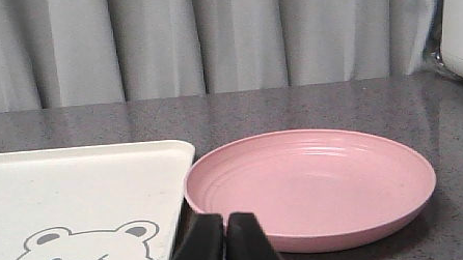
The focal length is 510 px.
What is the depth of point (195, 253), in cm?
9.5
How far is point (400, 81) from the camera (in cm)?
76.6
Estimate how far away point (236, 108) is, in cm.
71.8
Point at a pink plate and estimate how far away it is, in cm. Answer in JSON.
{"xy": [322, 190], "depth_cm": 43.5}
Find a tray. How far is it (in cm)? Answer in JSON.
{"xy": [47, 231], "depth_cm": 41.8}
